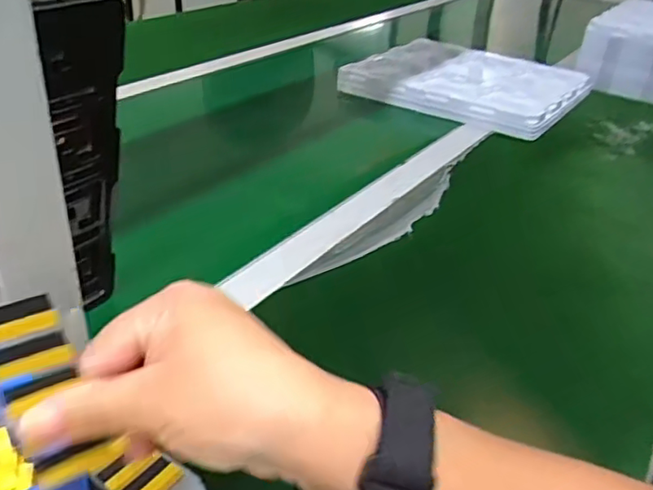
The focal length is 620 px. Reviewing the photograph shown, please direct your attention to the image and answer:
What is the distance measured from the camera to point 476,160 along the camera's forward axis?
2.369 ft

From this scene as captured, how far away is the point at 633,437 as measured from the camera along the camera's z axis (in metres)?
0.42

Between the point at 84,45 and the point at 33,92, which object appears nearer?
the point at 33,92

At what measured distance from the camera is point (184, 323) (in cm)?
23.7

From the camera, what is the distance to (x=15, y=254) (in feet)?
0.97

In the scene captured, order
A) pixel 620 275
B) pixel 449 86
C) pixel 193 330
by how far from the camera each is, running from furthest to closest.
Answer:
1. pixel 449 86
2. pixel 620 275
3. pixel 193 330

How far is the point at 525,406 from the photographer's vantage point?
0.48m

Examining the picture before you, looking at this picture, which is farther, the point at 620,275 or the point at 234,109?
the point at 234,109

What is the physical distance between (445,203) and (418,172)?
9.2 cm

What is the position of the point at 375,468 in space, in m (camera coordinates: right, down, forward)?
(0.017, 0.078, 0.216)

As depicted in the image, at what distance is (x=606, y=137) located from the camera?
0.82 m

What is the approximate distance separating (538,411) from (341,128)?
0.66m

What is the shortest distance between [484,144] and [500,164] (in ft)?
0.21

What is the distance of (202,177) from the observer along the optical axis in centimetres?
118.4

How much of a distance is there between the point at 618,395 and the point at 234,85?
1.16 m

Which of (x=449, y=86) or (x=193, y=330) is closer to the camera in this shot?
(x=193, y=330)

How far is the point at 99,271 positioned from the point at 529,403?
343 mm

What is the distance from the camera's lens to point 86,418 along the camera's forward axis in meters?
0.23

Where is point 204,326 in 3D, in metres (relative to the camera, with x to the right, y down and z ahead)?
(-0.046, 0.031, 0.235)

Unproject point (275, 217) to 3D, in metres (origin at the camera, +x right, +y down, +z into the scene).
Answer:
(-0.095, -0.051, 1.147)

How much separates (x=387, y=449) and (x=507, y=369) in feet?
1.01

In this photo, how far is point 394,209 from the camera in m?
0.62

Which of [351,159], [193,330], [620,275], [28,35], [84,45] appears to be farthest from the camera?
[351,159]
